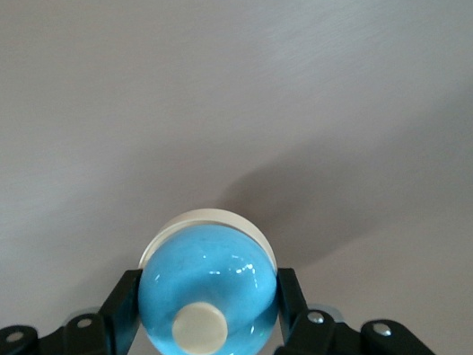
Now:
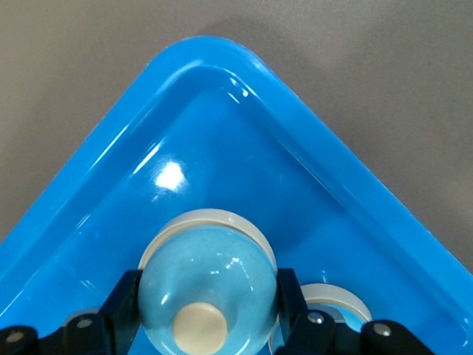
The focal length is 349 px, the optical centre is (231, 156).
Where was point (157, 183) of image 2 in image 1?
out of view
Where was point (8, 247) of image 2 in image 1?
out of view
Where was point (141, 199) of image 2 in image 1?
out of view
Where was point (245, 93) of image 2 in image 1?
out of view
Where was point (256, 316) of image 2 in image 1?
moved
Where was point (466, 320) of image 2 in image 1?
out of view
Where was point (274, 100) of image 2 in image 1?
out of view
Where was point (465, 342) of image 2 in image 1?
out of view
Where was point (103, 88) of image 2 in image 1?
out of view
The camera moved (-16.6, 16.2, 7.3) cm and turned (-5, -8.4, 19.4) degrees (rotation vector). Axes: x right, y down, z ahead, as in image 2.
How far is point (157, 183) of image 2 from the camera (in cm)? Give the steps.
Match in image 1: out of view, so can't triangulate
Estimated depth ~ 20.5 cm
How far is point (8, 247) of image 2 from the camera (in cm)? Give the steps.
Match in image 1: out of view, so can't triangulate
Estimated depth ~ 19.9 cm
